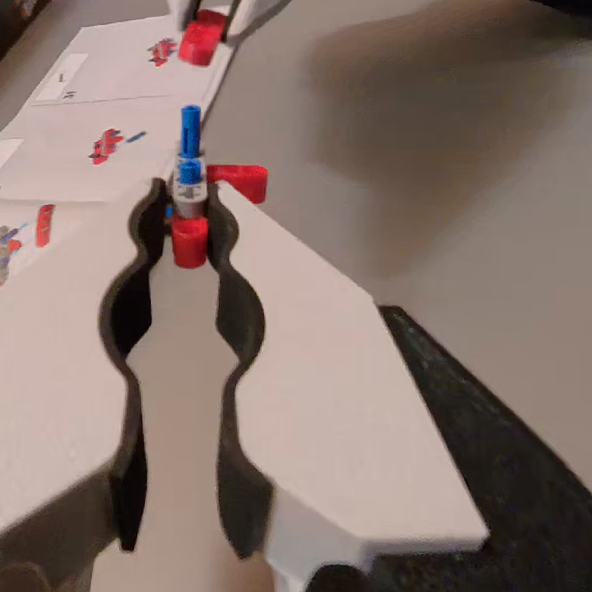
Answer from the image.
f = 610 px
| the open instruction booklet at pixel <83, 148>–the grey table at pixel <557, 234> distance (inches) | 8.6 |
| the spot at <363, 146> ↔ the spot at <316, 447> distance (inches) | 8.4 |
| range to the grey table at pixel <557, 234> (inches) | 9.0 |
